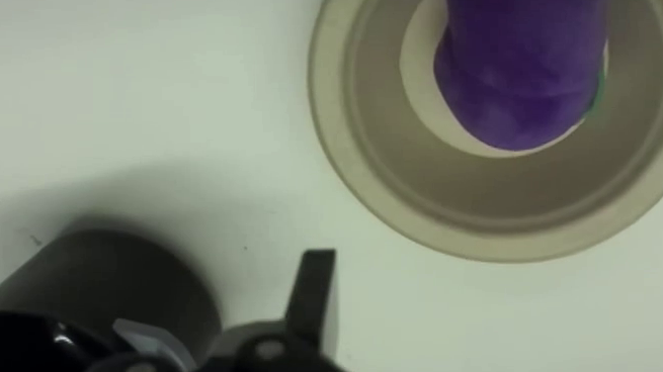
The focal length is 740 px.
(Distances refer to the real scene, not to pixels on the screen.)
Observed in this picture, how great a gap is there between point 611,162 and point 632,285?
0.088 metres

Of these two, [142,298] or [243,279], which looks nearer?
[142,298]

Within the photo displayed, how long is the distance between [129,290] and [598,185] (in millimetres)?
216

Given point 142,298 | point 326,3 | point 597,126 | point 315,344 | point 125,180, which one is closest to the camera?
point 315,344

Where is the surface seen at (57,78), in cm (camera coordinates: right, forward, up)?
(-12.7, 35.6, 5.0)

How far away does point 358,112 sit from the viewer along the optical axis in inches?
11.79

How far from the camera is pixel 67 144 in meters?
0.372

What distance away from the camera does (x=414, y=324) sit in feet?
1.285

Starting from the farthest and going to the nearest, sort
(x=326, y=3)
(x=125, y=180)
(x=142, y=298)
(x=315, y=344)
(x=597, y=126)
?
(x=125, y=180) → (x=142, y=298) → (x=597, y=126) → (x=326, y=3) → (x=315, y=344)

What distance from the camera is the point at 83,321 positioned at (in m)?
0.319

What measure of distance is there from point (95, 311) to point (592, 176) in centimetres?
22.0

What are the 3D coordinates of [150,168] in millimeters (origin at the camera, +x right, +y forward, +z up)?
(-88, 372, 9)

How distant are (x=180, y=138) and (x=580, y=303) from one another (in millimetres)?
215

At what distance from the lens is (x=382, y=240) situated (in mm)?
371

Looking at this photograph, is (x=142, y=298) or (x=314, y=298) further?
(x=142, y=298)

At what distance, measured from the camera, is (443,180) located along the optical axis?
317mm

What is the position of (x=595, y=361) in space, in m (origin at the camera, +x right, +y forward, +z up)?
(0.141, 0.385, -0.094)

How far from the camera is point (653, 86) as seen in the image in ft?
0.959

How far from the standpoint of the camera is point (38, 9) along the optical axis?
34.1cm

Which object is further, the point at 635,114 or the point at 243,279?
the point at 243,279

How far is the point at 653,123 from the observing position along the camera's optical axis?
0.295m

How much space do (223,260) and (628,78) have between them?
217 mm

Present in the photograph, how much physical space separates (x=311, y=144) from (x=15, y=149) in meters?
0.147
